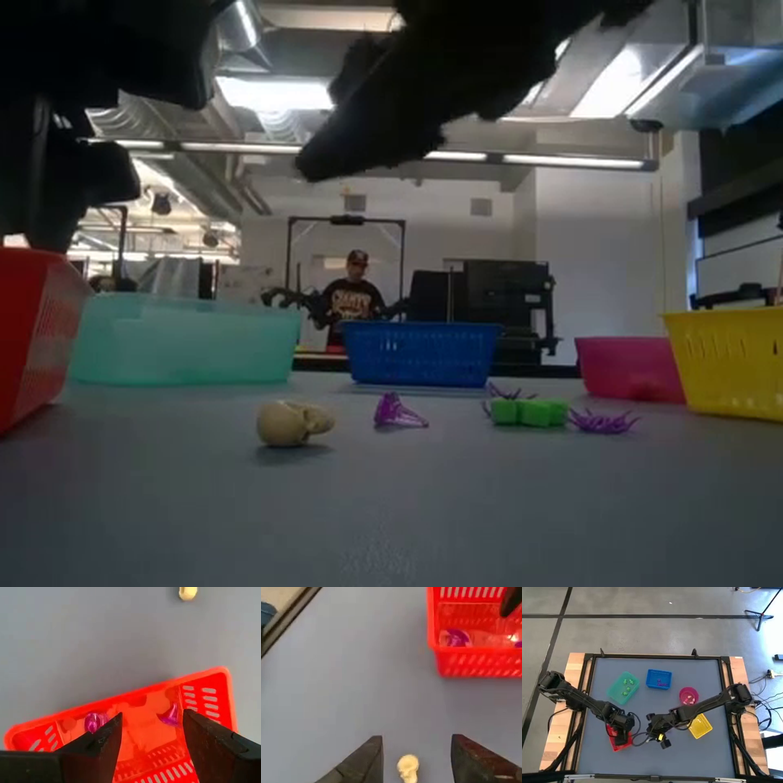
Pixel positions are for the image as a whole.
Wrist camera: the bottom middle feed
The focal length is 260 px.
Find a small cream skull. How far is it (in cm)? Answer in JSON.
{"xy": [408, 771], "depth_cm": 19.1}
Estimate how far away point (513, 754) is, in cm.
20.4
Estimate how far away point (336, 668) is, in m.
0.240
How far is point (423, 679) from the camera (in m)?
0.234
